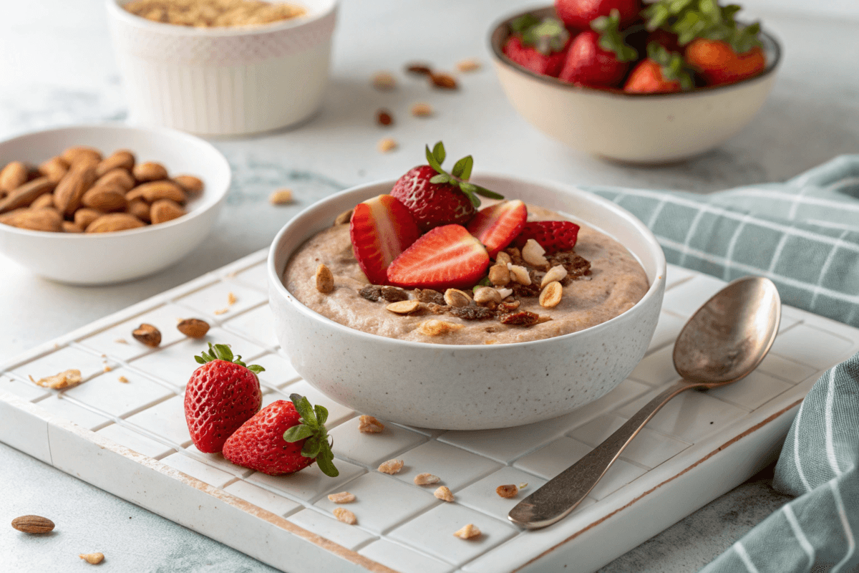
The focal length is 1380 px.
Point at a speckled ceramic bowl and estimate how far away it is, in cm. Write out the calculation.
Location: (467, 367)
Edge pixels: (282, 347), (653, 323)
Size in the image = √((653 - 282)² + (347 - 323)²) = 372 px
Real size ≈ 12.2 cm
Depth = focal length × real size / size in the image = 1380 × 12.2 / 372 = 45.3 cm
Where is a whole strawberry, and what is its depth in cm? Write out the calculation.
Location: (283, 439)
Edge pixels: (223, 447), (327, 433)
Size in the image = √((327 - 223)² + (447 - 433)²) = 105 px
Real size ≈ 3.4 cm
Depth = focal length × real size / size in the image = 1380 × 3.4 / 105 = 44.7 cm
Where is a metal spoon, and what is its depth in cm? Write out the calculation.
Location: (696, 362)
Edge pixels: (525, 526), (776, 289)
Size in the image = √((776 - 525)² + (526 - 289)²) = 345 px
Real size ≈ 12.8 cm
Depth = focal length × real size / size in the image = 1380 × 12.8 / 345 = 51.2 cm
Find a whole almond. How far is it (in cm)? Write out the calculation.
Location: (157, 193)
Edge pixels: (128, 192), (184, 193)
Size in the image = √((184 - 128)² + (193 - 192)²) = 56 px
Real size ≈ 2.6 cm
Depth = focal length × real size / size in the image = 1380 × 2.6 / 56 = 64.1 cm
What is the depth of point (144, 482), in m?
0.456
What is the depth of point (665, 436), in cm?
47.5
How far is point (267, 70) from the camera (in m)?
0.767
